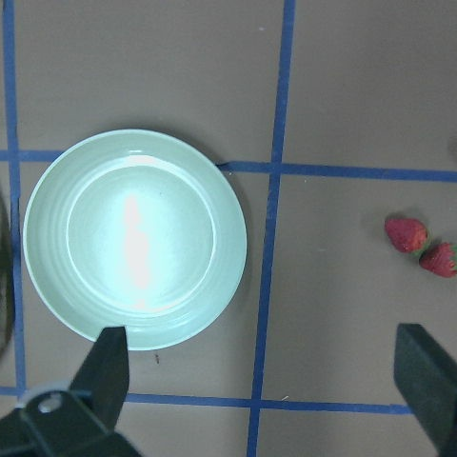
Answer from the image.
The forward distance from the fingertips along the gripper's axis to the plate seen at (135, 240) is 250 mm.
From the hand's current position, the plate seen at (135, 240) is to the left.
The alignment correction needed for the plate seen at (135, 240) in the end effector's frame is 103 mm left and 26 mm down.
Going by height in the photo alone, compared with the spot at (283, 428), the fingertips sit higher.
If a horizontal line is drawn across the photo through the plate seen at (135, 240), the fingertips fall below it.
